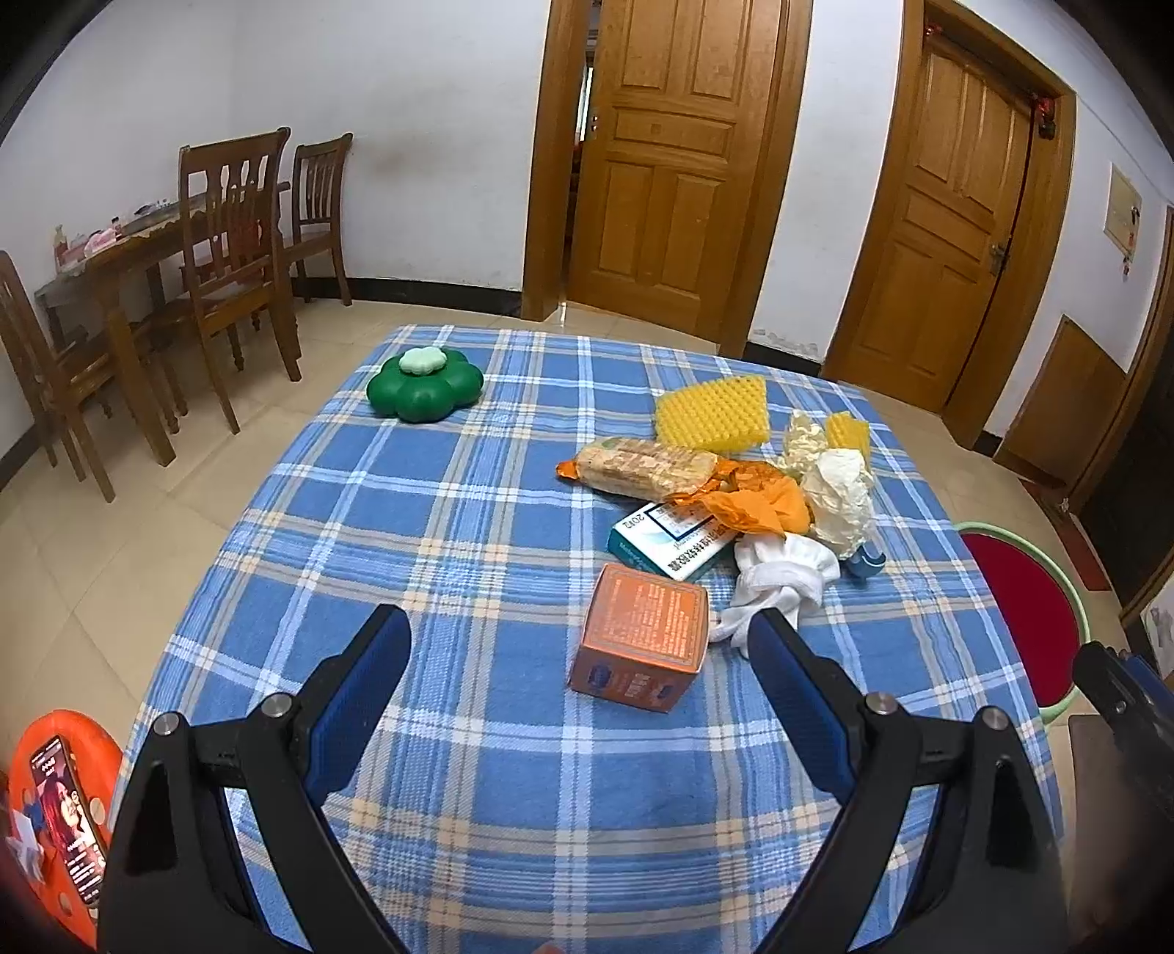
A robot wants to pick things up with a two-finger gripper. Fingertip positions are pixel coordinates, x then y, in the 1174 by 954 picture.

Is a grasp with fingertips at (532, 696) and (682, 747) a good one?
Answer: No

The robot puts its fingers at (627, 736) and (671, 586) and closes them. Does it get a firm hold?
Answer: Yes

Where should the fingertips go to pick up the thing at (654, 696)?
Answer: [[560, 630], [712, 668]]

